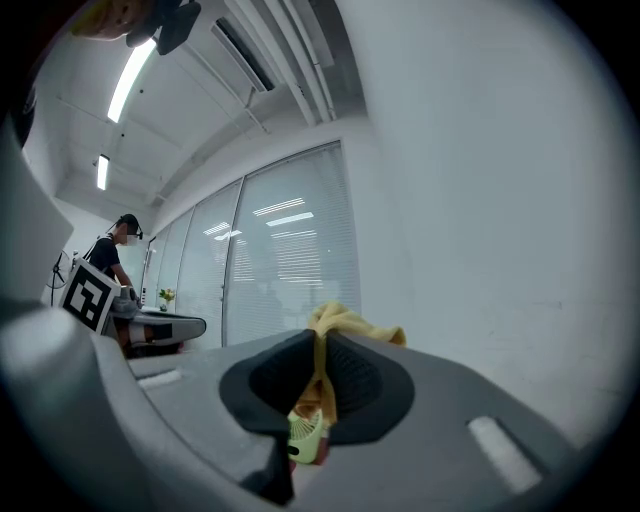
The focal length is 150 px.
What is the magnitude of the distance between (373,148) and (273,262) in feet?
3.713

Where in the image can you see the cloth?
(345, 323)

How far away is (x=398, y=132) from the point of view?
45.9 centimetres

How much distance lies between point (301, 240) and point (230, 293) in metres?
0.751

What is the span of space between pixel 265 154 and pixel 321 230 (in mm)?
1254

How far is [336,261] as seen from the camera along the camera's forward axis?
0.862 meters

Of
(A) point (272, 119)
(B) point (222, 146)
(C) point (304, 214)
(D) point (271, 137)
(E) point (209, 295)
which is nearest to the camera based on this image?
(C) point (304, 214)

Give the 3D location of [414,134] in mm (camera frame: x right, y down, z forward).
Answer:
(278, -366, 335)

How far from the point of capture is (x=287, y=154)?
4.221 ft

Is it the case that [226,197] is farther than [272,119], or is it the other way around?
[272,119]

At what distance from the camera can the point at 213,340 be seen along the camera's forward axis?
107.5cm

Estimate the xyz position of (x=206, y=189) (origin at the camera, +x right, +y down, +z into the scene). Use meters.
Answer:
(-1.675, -0.980, 1.779)

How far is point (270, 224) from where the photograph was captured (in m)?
1.138

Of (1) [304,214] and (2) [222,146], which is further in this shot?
(2) [222,146]

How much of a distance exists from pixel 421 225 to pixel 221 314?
57.90 inches

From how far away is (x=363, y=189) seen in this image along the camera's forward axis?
907 mm

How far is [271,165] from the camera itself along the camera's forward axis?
1360mm

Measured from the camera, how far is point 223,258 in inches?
49.62
